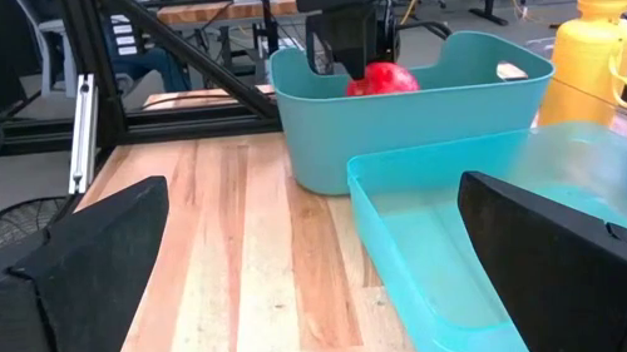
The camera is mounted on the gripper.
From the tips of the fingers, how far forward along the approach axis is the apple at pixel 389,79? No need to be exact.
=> Around 30 cm
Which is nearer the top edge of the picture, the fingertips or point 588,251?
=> The fingertips
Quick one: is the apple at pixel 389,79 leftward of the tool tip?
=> No
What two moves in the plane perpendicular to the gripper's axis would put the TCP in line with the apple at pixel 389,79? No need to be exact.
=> 9 cm right, then 4 cm down
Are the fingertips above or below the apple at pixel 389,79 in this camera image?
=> Below
